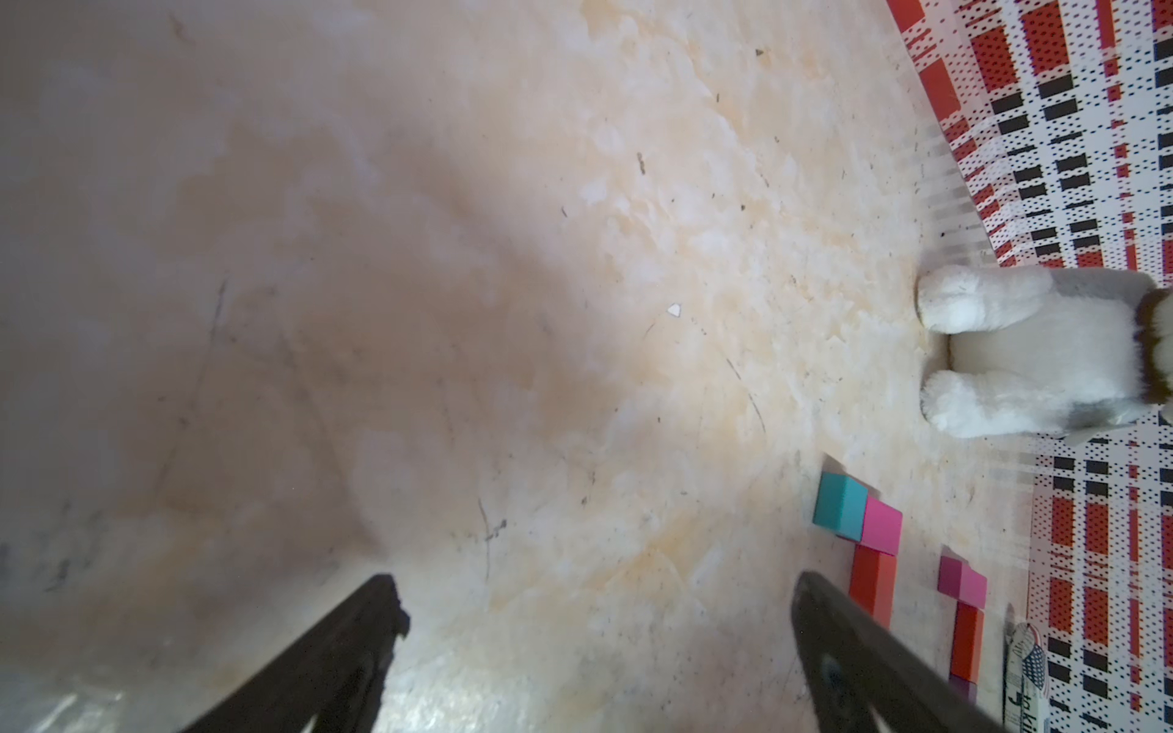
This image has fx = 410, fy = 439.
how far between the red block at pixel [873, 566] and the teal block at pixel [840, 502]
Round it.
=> 7 centimetres.
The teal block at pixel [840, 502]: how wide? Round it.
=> 3 centimetres.
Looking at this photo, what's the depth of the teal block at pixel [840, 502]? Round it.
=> 23 centimetres.
